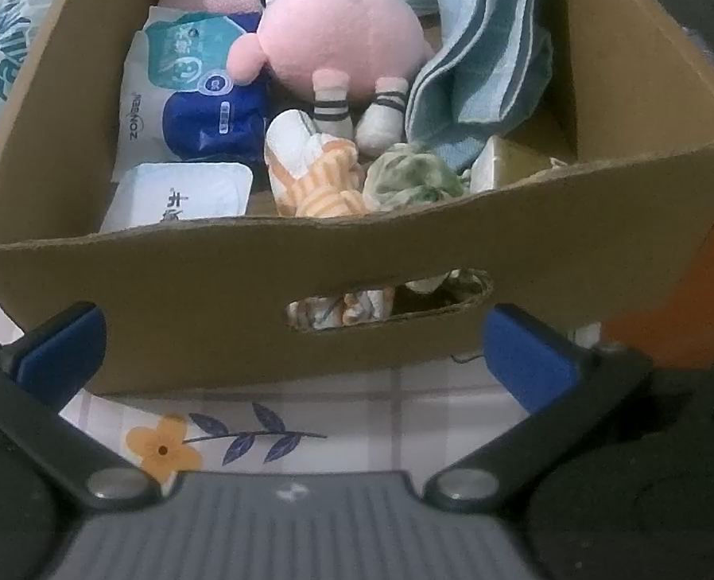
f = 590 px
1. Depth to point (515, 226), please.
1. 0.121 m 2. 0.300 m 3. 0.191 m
3
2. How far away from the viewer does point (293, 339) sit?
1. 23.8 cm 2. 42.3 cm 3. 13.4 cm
1
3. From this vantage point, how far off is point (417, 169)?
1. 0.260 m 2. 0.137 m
1
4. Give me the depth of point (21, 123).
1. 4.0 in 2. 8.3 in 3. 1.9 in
2
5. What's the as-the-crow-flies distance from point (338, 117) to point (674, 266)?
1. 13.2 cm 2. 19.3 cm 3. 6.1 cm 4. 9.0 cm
2
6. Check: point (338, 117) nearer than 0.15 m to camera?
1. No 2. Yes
1
